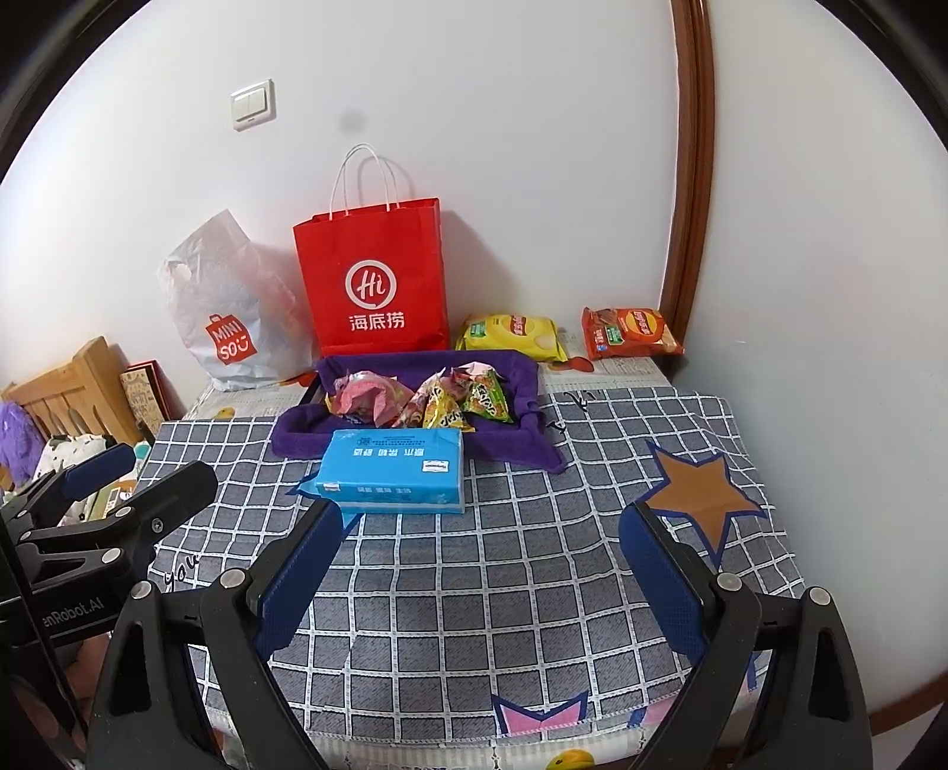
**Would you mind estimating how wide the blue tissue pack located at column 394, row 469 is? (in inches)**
3.7 in

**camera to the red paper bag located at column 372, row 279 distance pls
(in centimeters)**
53.3 cm

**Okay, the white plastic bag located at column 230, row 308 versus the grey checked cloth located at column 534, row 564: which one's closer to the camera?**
the grey checked cloth

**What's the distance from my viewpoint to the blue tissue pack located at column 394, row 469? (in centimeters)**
36.2 cm

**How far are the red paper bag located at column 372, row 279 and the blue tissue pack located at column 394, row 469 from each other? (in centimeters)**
32.3 cm

